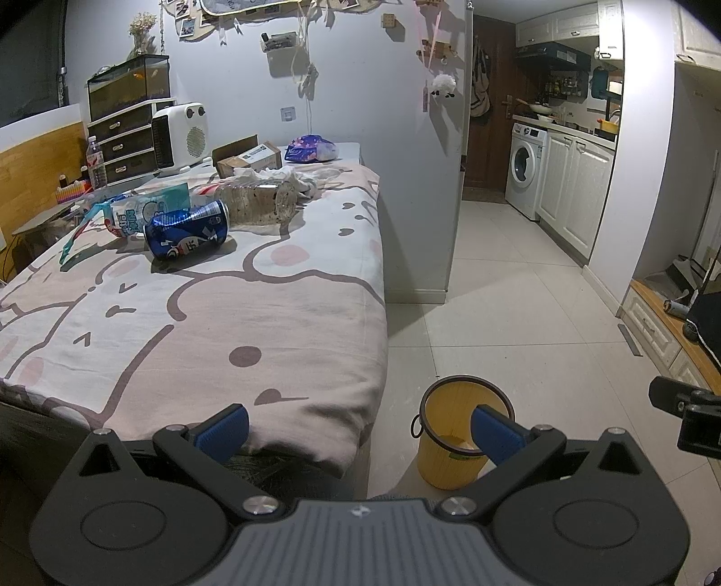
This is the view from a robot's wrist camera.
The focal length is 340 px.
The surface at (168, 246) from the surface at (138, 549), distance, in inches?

15.2in or so.

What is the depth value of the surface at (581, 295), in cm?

That's 165.9cm.

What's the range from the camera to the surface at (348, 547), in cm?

The depth is 4.9cm.

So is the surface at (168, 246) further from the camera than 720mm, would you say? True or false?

false

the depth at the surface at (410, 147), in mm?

Looks like 1141mm.

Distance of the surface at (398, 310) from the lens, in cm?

Somewhere near 154.2cm.

